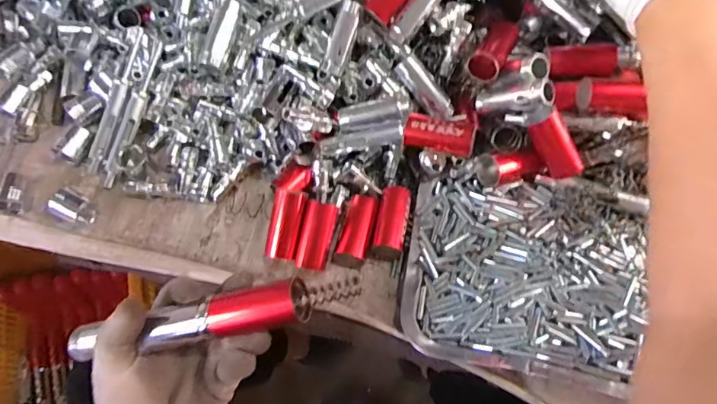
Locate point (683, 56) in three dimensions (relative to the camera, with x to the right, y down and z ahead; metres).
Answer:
(0.206, -0.093, 0.308)

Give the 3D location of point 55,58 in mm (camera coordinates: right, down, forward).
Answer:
(-341, -161, 546)

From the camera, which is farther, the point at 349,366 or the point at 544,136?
the point at 349,366

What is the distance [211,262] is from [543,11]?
418 mm

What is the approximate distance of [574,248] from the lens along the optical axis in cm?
42.0

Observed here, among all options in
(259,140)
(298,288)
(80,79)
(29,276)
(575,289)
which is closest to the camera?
(298,288)

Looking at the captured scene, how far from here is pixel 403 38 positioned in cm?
46.9

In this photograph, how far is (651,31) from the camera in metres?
0.33

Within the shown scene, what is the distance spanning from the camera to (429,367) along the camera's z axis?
85.9cm

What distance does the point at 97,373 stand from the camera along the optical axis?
31.8 cm

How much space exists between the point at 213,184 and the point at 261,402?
0.67m

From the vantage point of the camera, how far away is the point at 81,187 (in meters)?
0.49

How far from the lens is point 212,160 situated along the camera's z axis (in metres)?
0.48

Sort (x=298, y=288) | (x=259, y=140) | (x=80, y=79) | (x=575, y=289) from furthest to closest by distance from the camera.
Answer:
(x=80, y=79), (x=259, y=140), (x=575, y=289), (x=298, y=288)

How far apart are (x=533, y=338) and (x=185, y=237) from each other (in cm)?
32.6

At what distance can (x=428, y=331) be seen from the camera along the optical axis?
409mm

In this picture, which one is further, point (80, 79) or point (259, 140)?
point (80, 79)

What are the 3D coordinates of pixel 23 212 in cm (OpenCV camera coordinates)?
(-32.6, 1.0, 47.2)

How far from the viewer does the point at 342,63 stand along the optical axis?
1.560 feet

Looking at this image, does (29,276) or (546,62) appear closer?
(546,62)

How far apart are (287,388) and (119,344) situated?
746 millimetres

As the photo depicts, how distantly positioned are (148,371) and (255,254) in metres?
0.15

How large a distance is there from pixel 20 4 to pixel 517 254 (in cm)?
61.8
